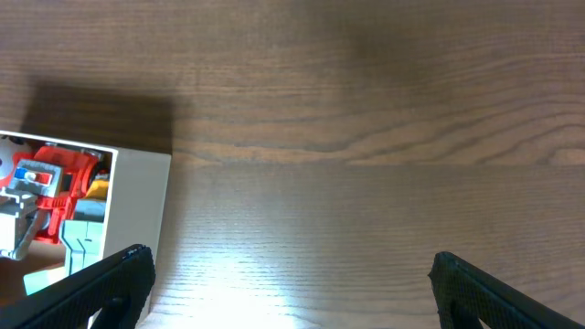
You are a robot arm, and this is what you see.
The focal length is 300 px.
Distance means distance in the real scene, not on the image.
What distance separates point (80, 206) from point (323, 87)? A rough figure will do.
~267 mm

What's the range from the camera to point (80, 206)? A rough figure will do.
Point (80, 206) sits about 265 mm away.

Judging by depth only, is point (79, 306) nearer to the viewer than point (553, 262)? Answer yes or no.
yes

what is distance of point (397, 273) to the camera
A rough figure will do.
It's roughly 327 mm from the lens.

